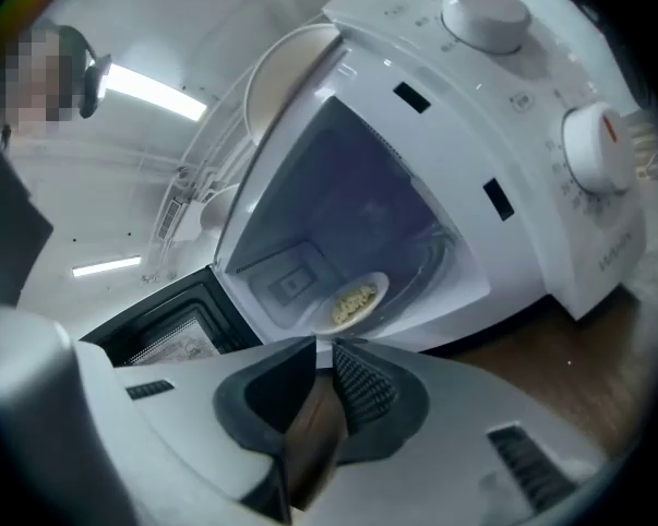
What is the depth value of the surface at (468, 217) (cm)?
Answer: 7.8 cm
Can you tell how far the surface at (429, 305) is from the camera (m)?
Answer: 0.127 m
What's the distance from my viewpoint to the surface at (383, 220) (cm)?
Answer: 34.3 cm
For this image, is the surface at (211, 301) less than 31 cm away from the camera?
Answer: yes
